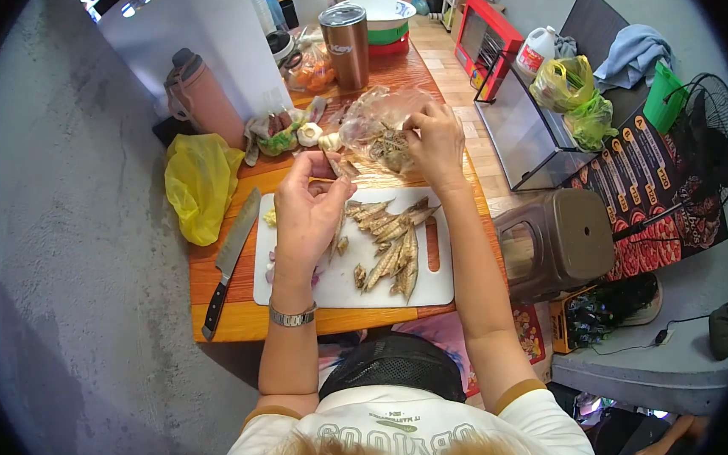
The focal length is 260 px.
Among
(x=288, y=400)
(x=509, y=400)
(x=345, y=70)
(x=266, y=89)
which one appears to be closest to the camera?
(x=509, y=400)

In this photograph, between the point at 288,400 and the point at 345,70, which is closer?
the point at 288,400

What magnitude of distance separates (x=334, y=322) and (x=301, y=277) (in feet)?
0.534

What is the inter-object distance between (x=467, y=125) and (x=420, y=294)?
1.247 metres

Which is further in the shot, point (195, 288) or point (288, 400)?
point (195, 288)

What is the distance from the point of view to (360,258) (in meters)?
0.409

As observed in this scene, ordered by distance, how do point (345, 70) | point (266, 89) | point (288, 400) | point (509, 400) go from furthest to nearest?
point (345, 70)
point (266, 89)
point (288, 400)
point (509, 400)

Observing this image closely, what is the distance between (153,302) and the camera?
1.009 feet

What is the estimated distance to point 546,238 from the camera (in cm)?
65.7

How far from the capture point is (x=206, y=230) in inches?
15.85

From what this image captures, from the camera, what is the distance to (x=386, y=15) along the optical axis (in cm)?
50.9

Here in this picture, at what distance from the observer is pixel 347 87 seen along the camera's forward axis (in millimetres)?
512

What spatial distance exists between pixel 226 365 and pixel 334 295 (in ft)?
1.349

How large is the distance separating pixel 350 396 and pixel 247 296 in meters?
0.235

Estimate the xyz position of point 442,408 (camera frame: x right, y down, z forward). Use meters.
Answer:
(0.098, 0.223, 0.254)

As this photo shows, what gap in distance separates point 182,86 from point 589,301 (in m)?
1.528

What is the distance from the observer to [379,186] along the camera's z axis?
452 millimetres

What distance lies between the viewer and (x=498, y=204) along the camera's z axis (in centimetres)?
116.8

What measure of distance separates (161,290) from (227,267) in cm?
13.5

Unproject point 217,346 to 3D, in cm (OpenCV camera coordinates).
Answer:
(-35.0, 28.6, 50.7)

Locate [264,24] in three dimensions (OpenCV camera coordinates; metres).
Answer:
(-0.237, -0.490, 0.455)

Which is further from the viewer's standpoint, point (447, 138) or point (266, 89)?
point (266, 89)

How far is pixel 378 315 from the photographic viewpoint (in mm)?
391
